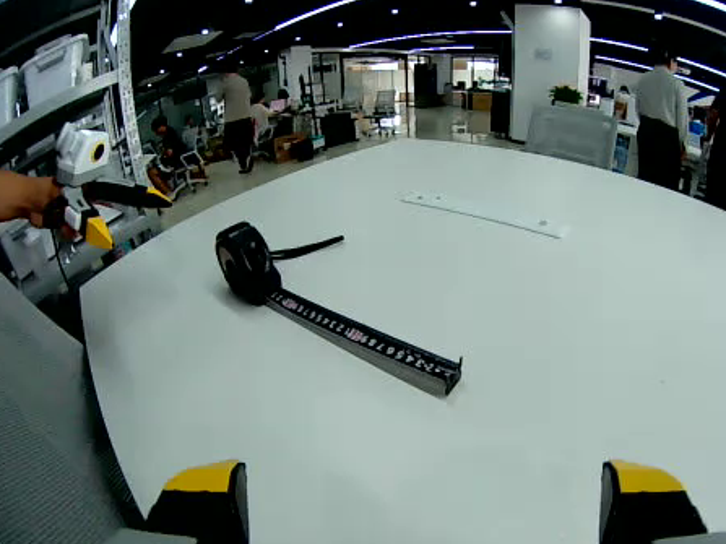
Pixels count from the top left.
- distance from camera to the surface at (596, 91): 4345 mm
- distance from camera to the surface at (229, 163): 5307 mm
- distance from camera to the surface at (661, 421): 179 mm
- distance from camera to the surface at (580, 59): 3542 mm
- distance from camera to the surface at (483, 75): 5168 mm
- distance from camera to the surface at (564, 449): 189 mm
